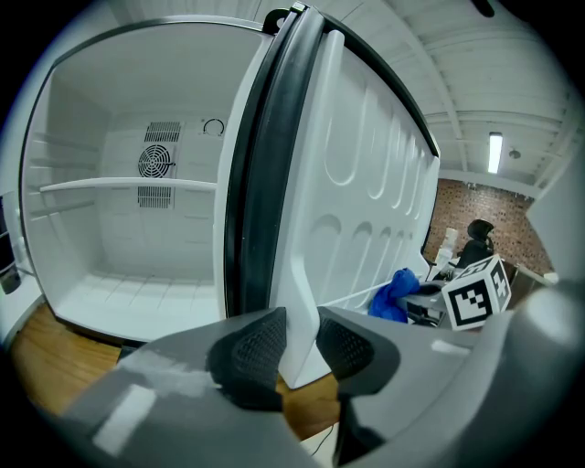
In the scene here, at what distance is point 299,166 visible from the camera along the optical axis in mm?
85

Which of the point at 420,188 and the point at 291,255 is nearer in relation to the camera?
the point at 291,255

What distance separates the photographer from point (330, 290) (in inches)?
6.37

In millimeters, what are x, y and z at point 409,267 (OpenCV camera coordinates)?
(262, 71, 270)

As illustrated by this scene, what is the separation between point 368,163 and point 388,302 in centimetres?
24.3

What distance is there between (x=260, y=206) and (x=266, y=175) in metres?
0.020

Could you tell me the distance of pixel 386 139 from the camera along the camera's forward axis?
0.427 feet

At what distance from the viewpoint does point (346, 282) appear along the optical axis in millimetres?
174

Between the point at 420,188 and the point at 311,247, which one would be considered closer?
the point at 311,247

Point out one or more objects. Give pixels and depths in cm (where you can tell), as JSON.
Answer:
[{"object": "marker cube", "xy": [477, 295]}, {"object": "round fan grille", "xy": [156, 164]}, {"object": "open fridge door", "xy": [366, 184], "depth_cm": 13.4}]

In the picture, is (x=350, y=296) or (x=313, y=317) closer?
(x=313, y=317)

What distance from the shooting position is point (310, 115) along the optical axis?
0.240 feet

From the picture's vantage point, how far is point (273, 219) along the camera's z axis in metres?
0.094

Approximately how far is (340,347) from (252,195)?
0.379 ft

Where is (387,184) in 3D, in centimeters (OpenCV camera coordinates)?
(11.4, -6.8, 15.2)

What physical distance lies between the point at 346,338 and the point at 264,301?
0.262 ft

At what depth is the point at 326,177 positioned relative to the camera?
10.9cm

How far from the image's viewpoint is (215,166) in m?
0.259
